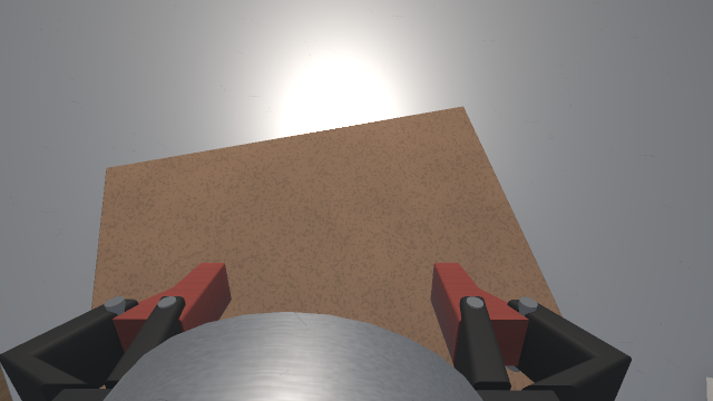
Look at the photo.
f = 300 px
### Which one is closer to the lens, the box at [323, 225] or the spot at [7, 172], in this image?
box at [323, 225]

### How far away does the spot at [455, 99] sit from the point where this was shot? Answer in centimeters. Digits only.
23.8

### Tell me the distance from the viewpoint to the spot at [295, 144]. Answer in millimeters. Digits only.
173

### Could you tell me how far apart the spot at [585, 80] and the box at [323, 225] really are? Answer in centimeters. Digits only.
25.8

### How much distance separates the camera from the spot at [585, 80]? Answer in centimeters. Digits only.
25.1

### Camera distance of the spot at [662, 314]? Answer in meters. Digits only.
0.177

